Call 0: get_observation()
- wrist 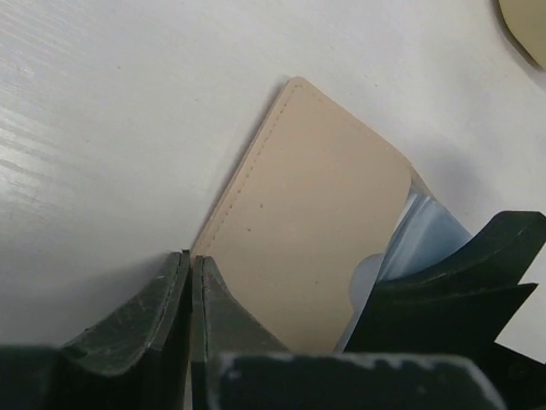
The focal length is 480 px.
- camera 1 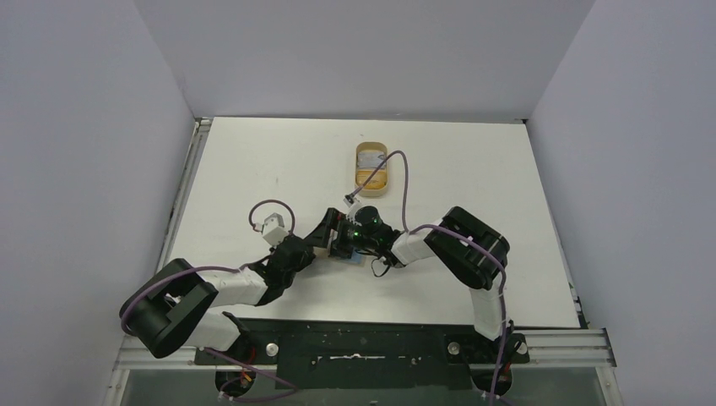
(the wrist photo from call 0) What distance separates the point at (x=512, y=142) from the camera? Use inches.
11.4 inches.
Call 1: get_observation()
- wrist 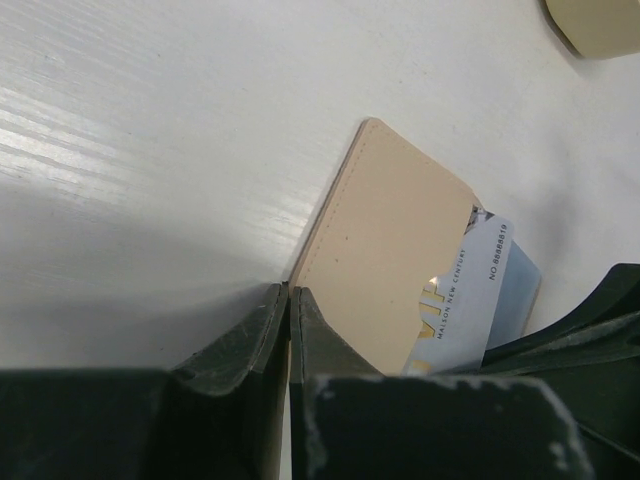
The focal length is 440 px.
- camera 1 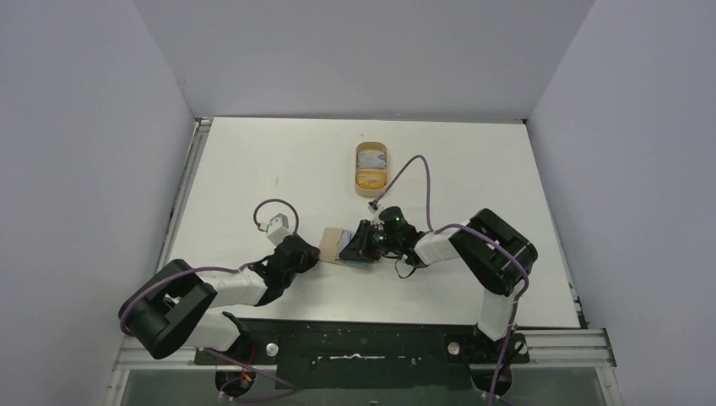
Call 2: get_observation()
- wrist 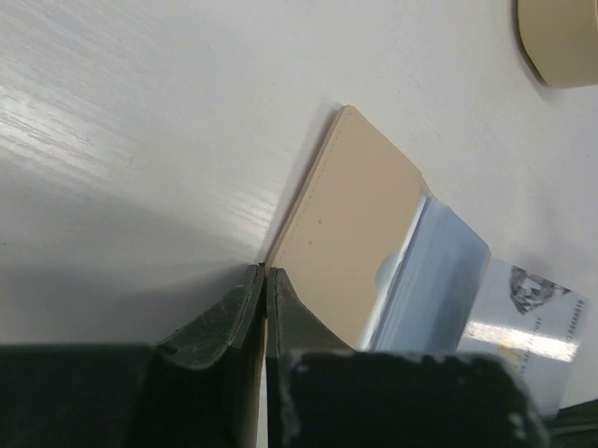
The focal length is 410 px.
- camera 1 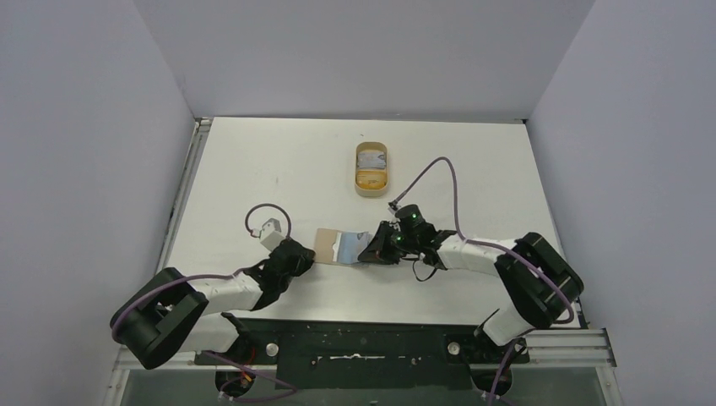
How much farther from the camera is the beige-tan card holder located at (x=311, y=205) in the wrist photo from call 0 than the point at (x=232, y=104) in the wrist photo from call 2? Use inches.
1.7 inches.
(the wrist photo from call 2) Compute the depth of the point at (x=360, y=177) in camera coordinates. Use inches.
7.1 inches.
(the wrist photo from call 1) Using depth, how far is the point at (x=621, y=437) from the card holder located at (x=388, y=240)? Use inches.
4.4 inches.
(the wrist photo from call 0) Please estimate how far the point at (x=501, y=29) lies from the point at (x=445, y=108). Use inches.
2.9 inches.
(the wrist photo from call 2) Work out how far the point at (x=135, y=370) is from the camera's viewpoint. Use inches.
1.3 inches.
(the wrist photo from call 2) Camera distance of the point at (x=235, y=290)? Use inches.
4.5 inches.
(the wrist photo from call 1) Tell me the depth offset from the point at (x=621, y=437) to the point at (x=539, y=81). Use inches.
3.6 inches.
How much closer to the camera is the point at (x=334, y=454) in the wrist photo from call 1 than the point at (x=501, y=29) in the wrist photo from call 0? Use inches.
9.8 inches.
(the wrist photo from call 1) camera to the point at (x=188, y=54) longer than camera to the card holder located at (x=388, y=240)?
Nope.
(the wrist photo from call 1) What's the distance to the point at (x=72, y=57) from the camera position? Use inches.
4.3 inches.
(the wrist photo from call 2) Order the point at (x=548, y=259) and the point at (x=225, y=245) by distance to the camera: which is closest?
The point at (x=225, y=245).
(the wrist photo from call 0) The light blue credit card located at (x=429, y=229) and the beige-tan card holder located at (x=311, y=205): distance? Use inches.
2.1 inches.
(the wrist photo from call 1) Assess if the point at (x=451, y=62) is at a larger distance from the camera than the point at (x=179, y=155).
Yep.
